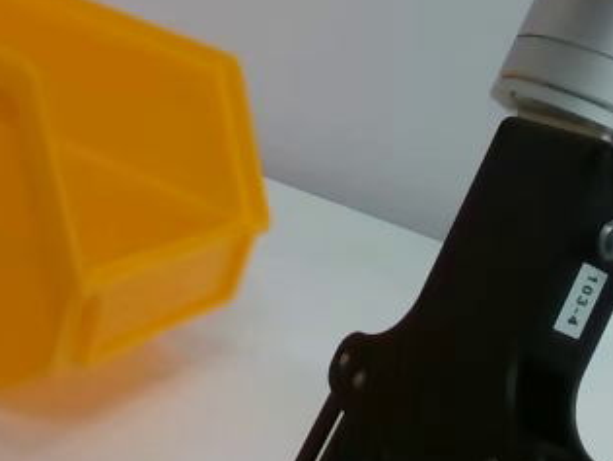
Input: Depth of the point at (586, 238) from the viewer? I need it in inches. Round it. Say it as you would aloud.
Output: Eleven inches.
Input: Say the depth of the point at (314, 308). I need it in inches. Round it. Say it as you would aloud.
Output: Twenty-three inches.
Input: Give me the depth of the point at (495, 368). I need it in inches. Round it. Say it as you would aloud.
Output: Eleven inches.
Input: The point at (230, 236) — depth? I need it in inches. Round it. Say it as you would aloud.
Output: Eighteen inches.
